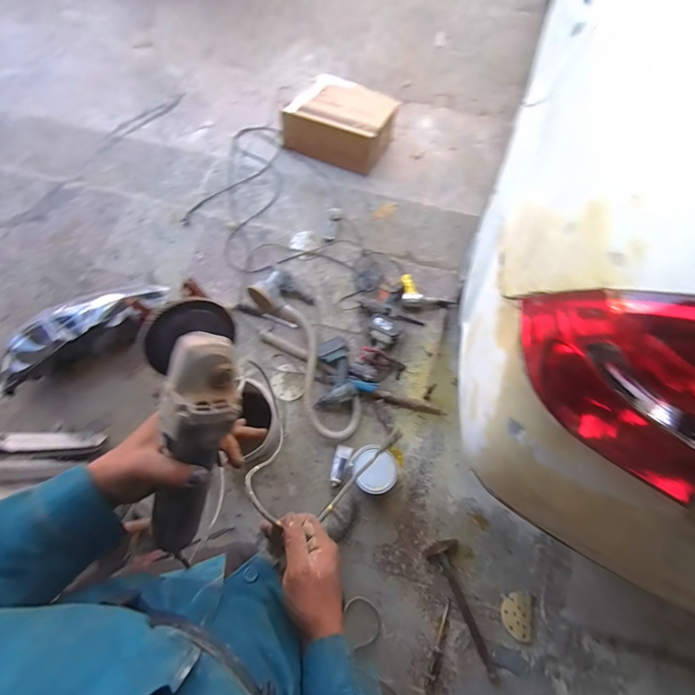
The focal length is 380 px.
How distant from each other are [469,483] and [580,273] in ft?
3.342

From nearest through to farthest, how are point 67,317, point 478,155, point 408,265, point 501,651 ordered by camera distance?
point 501,651 → point 67,317 → point 408,265 → point 478,155

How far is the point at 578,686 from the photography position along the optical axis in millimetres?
1203

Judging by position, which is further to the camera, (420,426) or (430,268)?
(430,268)

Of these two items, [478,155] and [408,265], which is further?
[478,155]

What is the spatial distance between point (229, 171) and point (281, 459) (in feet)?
4.496

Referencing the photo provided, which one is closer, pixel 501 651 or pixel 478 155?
pixel 501 651

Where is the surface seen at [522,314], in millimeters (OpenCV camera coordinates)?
(318, -60, 690)

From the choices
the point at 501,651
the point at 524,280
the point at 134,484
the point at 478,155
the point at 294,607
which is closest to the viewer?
the point at 134,484

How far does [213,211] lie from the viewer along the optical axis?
174.8 centimetres

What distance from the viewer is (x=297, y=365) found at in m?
1.534

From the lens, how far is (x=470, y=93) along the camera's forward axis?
89.17 inches

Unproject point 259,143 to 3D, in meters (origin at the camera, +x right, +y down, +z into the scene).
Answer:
(-0.464, -1.084, 2.009)

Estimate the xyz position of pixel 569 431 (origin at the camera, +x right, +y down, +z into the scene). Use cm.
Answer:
(36.0, 13.6, 61.6)

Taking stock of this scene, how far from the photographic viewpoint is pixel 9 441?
105.6cm

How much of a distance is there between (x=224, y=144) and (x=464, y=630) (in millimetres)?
2308

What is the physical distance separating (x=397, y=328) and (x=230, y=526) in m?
0.947

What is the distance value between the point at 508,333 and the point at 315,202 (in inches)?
51.63

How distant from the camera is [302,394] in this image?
1456mm

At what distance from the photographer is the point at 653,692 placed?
1.181m

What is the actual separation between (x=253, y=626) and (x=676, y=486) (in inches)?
24.79

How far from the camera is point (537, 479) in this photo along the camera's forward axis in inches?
27.57

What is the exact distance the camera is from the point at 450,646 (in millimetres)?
1224
